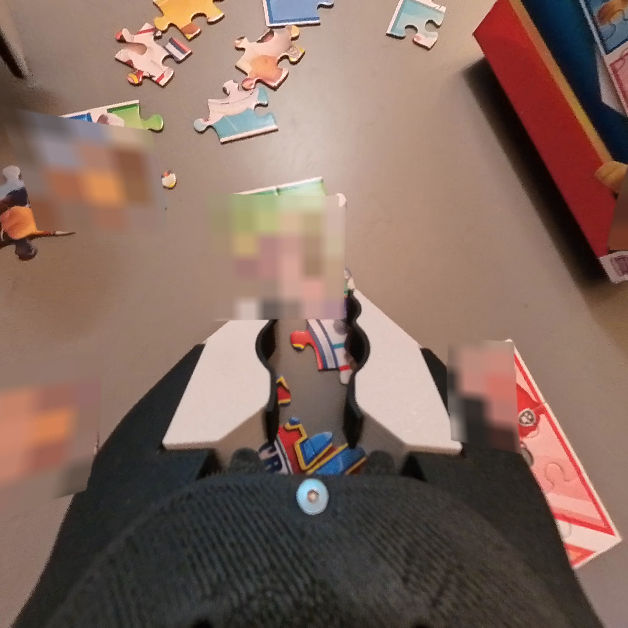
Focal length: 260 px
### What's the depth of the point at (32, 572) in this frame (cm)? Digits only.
13.0

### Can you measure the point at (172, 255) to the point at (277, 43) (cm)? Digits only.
16.3

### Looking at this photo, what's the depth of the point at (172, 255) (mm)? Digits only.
157

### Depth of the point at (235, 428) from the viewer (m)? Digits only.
0.065

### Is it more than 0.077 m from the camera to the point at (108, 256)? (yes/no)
yes

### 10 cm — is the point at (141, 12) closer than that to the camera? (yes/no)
no

